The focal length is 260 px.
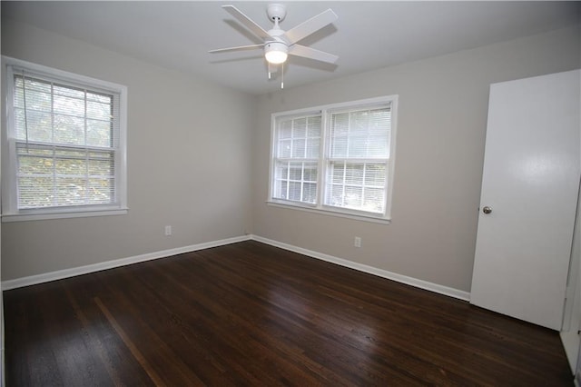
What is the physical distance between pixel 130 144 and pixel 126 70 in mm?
883

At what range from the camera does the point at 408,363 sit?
1.78 m

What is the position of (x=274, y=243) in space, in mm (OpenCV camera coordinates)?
(-268, 850, 4461)

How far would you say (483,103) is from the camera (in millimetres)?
2596

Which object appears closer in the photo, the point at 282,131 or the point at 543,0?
the point at 543,0

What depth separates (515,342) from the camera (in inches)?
81.7

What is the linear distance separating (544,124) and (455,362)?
205 centimetres

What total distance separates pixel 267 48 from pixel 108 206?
268 centimetres

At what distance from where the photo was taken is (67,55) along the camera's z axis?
9.09 ft

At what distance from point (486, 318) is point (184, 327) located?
8.64ft

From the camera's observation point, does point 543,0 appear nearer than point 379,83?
Yes

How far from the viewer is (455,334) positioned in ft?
7.00

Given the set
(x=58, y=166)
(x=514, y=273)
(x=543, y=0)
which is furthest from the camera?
(x=58, y=166)

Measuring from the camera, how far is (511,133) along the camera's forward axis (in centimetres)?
237

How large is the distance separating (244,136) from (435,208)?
10.3ft

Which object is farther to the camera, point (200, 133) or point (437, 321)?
point (200, 133)

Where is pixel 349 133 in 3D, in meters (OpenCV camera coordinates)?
(0.80, -0.81, 3.62)

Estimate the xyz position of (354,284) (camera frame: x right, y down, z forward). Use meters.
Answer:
(0.73, 1.04, 3.03)

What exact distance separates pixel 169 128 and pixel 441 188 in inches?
137

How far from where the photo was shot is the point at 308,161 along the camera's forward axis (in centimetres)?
408

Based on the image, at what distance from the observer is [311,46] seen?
8.88 feet

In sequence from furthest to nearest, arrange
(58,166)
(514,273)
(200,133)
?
1. (200,133)
2. (58,166)
3. (514,273)

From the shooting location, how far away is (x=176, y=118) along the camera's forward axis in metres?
3.66
